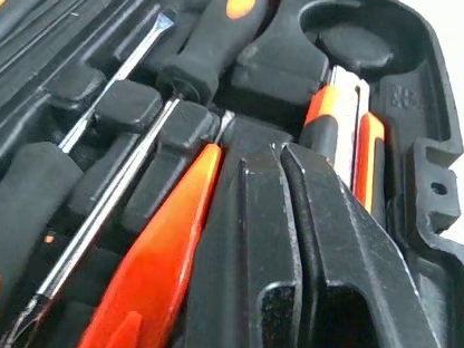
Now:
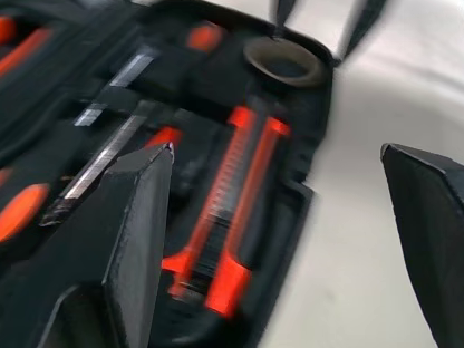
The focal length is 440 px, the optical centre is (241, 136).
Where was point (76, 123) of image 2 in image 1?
[65, 145]
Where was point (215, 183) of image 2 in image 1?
hidden
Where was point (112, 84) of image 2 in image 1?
[119, 77]
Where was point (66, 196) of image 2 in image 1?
[48, 292]
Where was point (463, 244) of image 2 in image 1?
on the gripper
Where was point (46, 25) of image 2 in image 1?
out of view
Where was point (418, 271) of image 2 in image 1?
on the gripper
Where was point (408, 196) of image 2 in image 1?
on the gripper
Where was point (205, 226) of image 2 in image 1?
hidden
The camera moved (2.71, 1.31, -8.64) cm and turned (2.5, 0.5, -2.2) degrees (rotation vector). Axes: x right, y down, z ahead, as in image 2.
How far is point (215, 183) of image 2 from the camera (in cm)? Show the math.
Match in image 1: hidden, so can't triangulate
Estimated depth ≈ 20.7 cm
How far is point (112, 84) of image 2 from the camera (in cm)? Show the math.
Match in image 1: (119, 77)
Lens distortion: small
Corrected for the turn = (119, 77) rotated by (-2.5, -0.5, 2.2) degrees = (117, 92)
Parallax in y = 92 − 84 = 8 px, too small to triangulate
Estimated depth ≈ 23.8 cm
